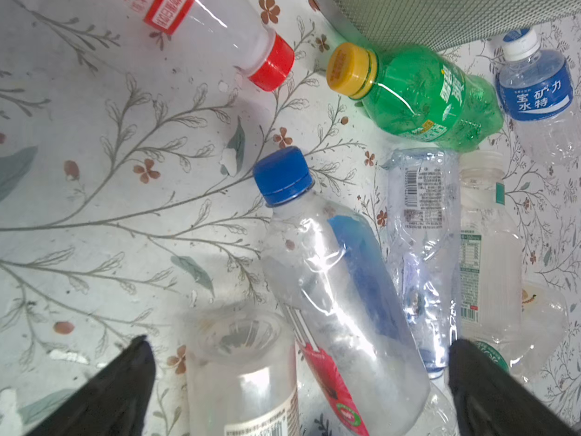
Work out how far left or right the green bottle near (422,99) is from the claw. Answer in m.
right by 0.076 m
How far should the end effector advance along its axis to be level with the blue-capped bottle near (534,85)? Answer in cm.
27.4 cm
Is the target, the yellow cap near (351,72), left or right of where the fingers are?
right
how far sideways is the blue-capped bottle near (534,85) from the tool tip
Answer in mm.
right by 238 mm
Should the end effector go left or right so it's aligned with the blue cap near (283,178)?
left
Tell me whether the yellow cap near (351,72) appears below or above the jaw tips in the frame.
above
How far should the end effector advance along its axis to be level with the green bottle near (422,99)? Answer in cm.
14.9 cm
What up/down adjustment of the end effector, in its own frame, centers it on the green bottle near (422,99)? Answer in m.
up by 0.038 m
